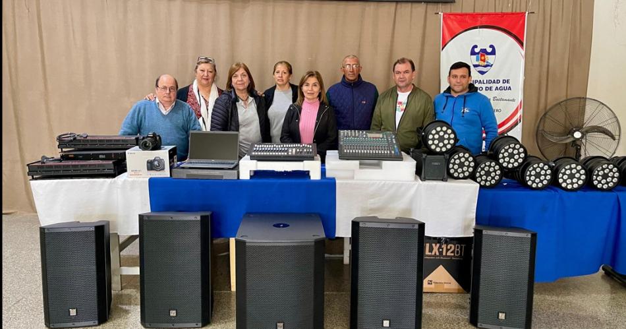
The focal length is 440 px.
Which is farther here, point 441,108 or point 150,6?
point 150,6

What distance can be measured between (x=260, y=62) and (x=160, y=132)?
1642mm

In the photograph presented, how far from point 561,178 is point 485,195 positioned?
1.58 ft

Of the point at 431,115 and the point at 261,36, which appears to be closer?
the point at 431,115

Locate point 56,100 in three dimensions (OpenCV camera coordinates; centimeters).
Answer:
(-269, -67, 458)

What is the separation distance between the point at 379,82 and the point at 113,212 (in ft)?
9.87

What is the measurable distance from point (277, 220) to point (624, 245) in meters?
2.11

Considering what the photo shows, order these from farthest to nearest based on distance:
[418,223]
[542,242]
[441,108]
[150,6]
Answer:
1. [150,6]
2. [441,108]
3. [542,242]
4. [418,223]

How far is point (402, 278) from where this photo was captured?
7.27 feet

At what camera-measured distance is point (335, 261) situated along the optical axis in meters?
3.44

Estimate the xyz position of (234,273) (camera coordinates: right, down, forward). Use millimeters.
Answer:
(-513, 713, 2842)

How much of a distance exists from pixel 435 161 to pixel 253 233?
45.8 inches

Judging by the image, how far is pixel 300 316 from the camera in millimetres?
2092

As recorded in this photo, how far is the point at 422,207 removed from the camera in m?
2.59

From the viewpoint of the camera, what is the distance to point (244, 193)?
2570 millimetres

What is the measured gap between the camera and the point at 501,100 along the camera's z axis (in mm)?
4539

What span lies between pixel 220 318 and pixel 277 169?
92 centimetres

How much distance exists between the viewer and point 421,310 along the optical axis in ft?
7.38

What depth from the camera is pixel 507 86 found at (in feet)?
14.9

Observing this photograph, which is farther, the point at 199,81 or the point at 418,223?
the point at 199,81

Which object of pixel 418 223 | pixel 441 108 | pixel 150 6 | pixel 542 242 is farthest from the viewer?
pixel 150 6

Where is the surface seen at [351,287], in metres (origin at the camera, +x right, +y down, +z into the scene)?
(0.20, 0.65, 2.29)

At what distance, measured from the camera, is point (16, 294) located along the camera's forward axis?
2754 mm
